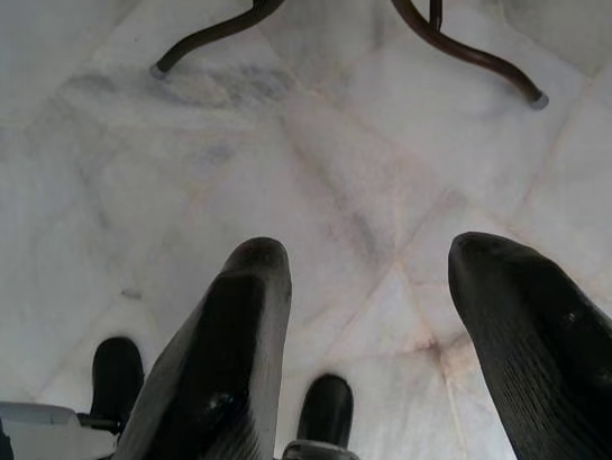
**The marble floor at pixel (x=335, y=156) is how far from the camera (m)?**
The camera is 0.707 m from the marble floor at pixel (x=335, y=156).

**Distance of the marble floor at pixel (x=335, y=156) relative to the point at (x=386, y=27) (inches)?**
About 9.6 in apart.

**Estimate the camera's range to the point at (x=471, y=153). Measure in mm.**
693 mm.

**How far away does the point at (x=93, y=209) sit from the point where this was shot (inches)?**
Its depth is about 28.3 in.

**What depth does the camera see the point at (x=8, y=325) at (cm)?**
It's roughly 69.4 cm from the lens.

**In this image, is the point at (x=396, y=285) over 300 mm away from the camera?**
Yes

